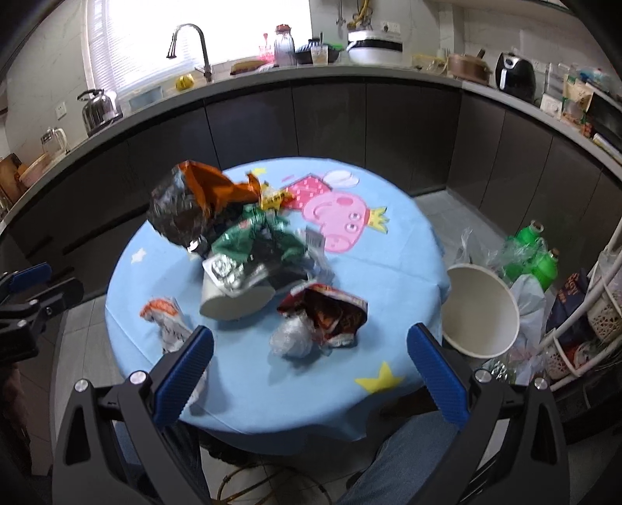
**Question:** Which of point 154,157 and point 287,377 is the camera farther from?
**Answer:** point 154,157

**Question:** Camera distance of point 327,428? A rough figure will do.
**Answer:** about 19 cm

**Question:** What distance separates point 224,211 from point 327,428? A rough figure will do.
**Answer:** about 26 cm

**Question:** Check which of point 438,132 and point 216,335 is farther from the camera.
**Answer:** point 438,132

